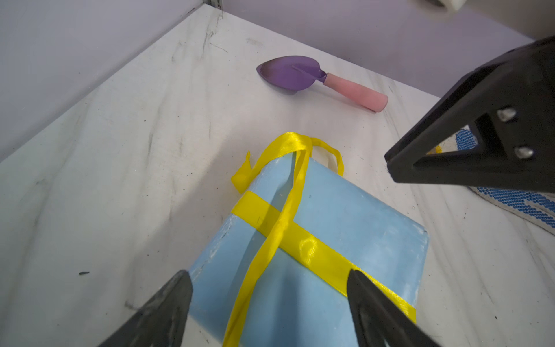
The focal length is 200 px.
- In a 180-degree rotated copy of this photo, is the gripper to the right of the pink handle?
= yes
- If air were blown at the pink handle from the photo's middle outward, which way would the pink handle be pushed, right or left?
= right
